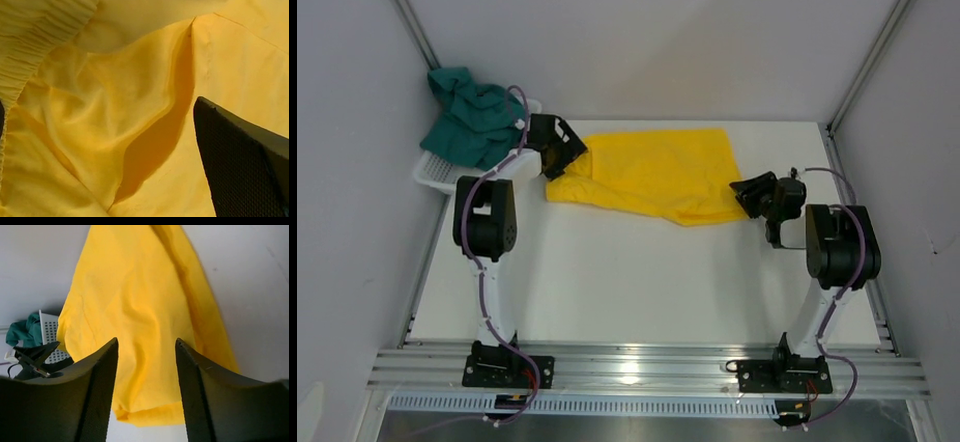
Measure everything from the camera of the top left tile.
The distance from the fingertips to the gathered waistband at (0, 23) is 6 centimeters.
